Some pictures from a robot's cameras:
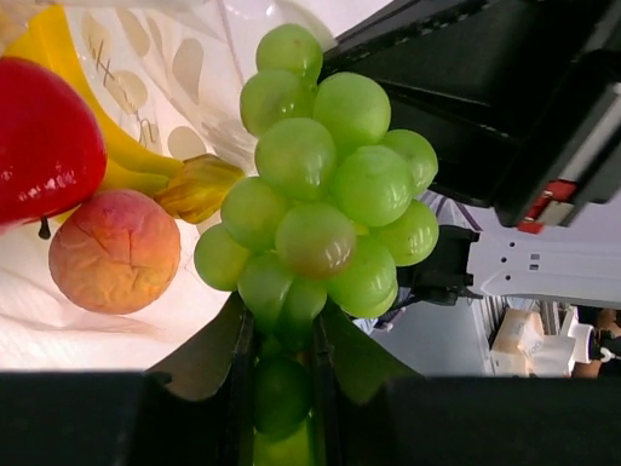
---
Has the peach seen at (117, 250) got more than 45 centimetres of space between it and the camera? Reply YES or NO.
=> NO
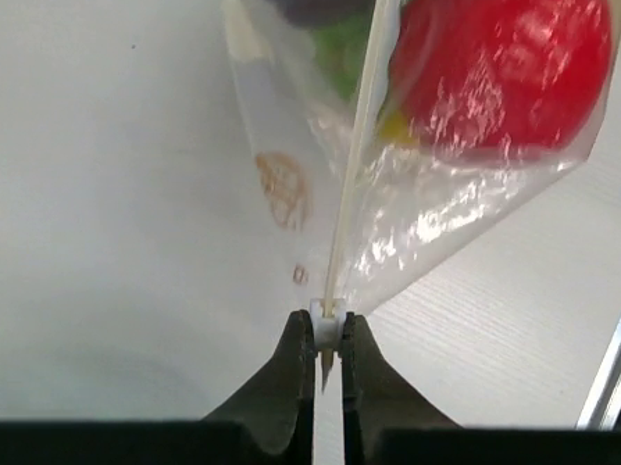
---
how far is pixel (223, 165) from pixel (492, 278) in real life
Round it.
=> 19 centimetres
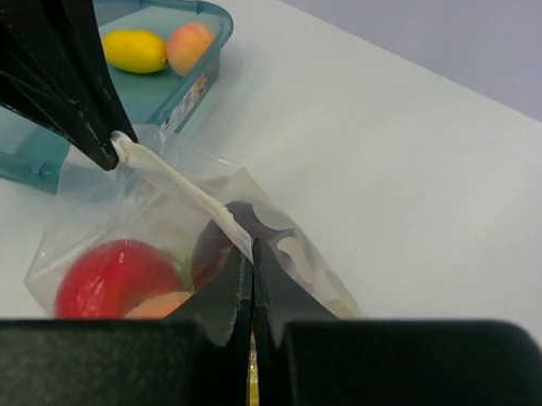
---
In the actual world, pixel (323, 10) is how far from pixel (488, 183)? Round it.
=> 42 centimetres
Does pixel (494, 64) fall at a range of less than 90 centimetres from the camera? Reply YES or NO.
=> YES
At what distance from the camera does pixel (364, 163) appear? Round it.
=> 51 centimetres
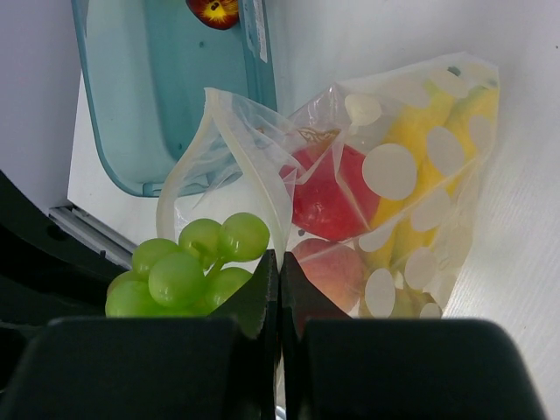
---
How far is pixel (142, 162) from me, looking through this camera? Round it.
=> 45 centimetres
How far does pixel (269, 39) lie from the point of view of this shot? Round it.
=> 38 centimetres
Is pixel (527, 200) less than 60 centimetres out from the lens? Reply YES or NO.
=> YES
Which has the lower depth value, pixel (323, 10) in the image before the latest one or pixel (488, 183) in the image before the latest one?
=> pixel (488, 183) in the image before the latest one
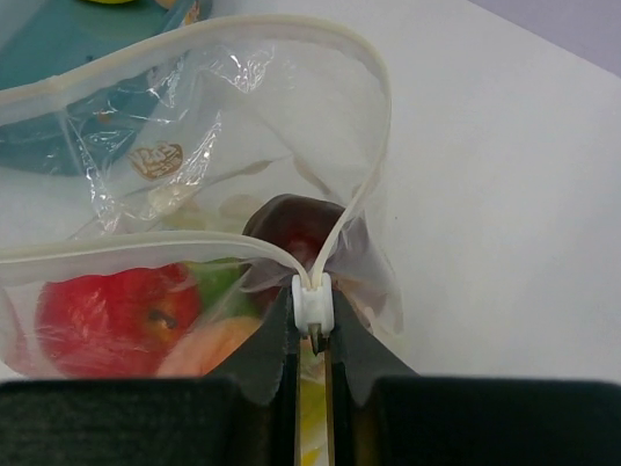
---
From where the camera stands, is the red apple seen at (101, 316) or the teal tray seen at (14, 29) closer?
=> the red apple
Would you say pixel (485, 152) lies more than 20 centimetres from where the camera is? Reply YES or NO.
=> YES
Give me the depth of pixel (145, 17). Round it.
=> 53 centimetres
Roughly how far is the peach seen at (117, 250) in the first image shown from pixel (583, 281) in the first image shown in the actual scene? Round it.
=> 41 centimetres
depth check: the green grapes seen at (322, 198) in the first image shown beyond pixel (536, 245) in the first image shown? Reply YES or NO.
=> NO
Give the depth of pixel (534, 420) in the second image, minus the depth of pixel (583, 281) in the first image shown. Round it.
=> -10 centimetres
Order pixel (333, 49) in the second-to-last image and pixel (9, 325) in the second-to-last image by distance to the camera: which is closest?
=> pixel (9, 325) in the second-to-last image
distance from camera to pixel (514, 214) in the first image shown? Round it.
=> 14 centimetres
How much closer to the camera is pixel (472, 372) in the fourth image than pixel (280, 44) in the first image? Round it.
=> 10 centimetres
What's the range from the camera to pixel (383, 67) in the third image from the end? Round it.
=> 64 centimetres
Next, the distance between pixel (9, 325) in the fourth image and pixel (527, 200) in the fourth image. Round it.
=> 35 centimetres
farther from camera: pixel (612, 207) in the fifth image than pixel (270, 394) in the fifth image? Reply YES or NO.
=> YES
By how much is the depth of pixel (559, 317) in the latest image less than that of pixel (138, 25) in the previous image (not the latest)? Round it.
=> 12 centimetres
